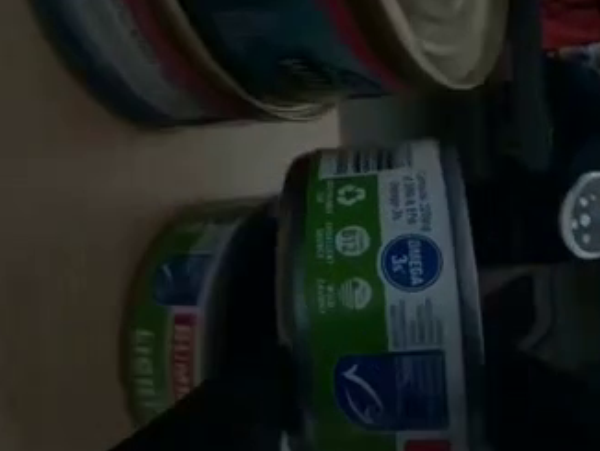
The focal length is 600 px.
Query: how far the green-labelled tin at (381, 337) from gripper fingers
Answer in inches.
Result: 0.6in
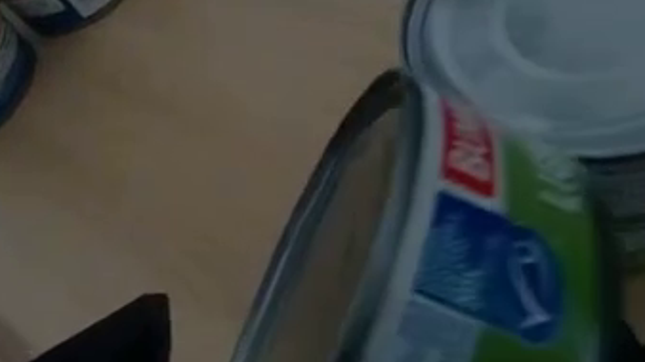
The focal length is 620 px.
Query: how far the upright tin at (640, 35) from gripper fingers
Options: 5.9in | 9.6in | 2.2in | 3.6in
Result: 3.6in
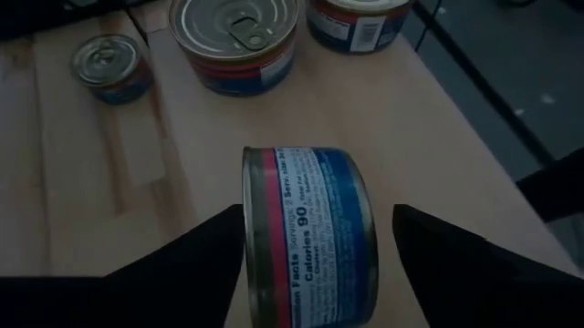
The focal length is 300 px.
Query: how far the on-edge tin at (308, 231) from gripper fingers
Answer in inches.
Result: 0.5in
